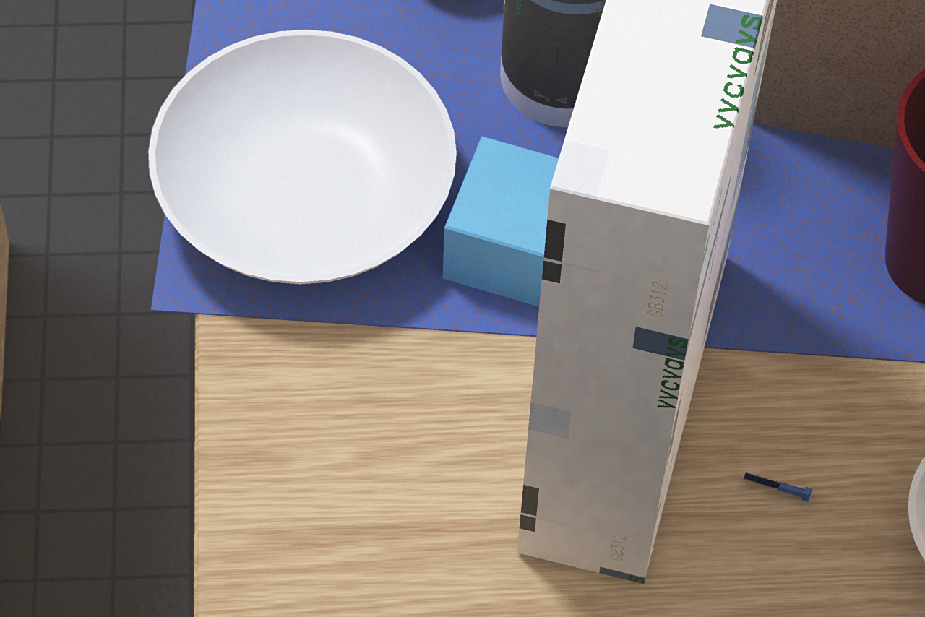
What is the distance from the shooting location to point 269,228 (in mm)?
1265

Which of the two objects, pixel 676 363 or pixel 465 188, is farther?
pixel 465 188

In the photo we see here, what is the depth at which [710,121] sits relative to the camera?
964 millimetres

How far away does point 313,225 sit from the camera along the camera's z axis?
126.6 centimetres

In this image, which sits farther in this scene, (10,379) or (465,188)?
(10,379)

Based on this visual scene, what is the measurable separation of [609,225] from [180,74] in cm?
120.8

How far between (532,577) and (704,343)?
135 mm

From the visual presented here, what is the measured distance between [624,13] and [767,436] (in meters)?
0.29

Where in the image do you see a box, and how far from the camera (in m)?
[634, 271], 0.977 m

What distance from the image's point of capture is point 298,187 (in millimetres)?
1277

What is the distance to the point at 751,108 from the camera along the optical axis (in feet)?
3.62

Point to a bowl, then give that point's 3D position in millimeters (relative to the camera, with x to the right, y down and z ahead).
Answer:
(302, 156), at (-75, -71, 1286)

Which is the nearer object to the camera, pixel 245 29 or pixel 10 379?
pixel 245 29

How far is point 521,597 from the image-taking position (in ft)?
3.85

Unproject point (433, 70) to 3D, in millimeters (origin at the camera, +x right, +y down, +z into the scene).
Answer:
(-14, -114, 1319)

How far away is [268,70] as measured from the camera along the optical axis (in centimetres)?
129.3

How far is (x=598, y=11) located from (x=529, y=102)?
0.08 metres

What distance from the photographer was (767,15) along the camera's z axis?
1.03m

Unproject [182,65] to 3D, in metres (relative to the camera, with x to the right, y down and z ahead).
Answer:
(-0.217, -0.188, 2.129)
